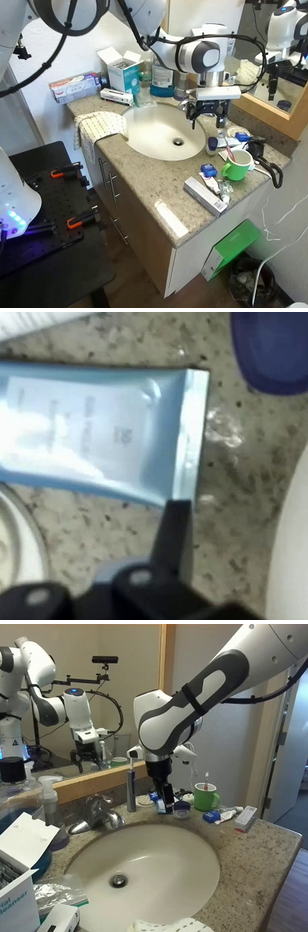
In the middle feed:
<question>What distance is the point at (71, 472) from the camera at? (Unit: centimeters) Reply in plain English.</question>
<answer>Seen from the camera, the point at (71, 472) lies at a depth of 21 cm.</answer>
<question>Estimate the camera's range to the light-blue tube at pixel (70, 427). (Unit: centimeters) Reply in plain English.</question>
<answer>Along the camera's viewing axis, the light-blue tube at pixel (70, 427) is 21 cm out.</answer>
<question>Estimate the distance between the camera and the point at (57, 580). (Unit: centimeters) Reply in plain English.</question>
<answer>The distance between the lens and the point at (57, 580) is 24 cm.</answer>
